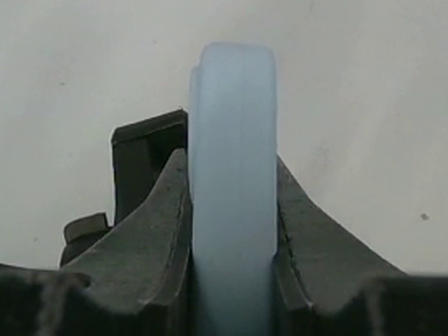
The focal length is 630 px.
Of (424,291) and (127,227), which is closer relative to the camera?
(424,291)

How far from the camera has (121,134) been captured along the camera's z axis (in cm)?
18.0

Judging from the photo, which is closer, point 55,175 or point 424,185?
point 424,185

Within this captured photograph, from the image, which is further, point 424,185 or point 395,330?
point 424,185

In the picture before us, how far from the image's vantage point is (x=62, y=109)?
1.414 feet

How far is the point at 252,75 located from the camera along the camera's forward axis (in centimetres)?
10.2

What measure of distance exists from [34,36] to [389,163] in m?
0.268

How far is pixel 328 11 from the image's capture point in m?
0.430

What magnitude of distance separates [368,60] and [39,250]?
0.243m

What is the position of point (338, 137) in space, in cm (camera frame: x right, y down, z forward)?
(7.2, -2.0, 39.5)

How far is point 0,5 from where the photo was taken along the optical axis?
0.472 metres

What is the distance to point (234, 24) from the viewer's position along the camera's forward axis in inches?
17.19

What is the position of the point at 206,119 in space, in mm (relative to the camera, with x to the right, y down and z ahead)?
(-3, -8, 100)

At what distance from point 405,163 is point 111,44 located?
0.218 m

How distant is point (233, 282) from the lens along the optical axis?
0.096 metres

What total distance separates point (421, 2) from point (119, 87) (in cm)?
21.7

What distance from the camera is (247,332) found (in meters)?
0.095

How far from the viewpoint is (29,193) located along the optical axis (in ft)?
1.350

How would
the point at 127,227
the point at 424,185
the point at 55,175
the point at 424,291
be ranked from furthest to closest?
the point at 55,175 → the point at 424,185 → the point at 127,227 → the point at 424,291

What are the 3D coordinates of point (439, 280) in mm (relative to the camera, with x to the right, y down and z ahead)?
(12, 6, 35)

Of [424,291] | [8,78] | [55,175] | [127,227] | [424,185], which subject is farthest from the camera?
[8,78]

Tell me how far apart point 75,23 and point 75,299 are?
0.441 meters

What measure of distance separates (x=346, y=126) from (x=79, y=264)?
328 mm
